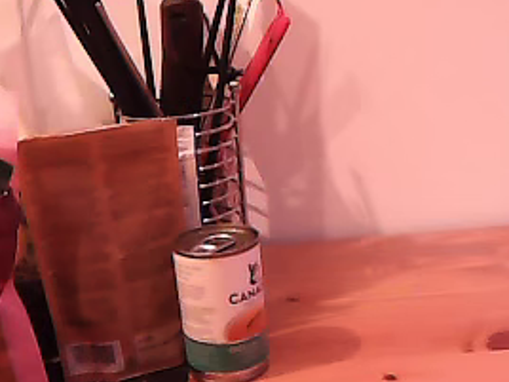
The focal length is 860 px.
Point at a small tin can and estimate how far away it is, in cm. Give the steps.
Position in the image: (221, 278)
Edge pixels: (182, 308), (265, 300)
Size in the image = √((265 − 182)² + (308 − 300)²) = 83 px
Actual size ≈ 5.1 cm
Distance = focal length × actual size / size in the image = 860 × 5.1 / 83 = 52.8 cm
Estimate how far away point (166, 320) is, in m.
0.542
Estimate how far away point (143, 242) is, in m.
0.521
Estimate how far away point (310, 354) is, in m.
0.585
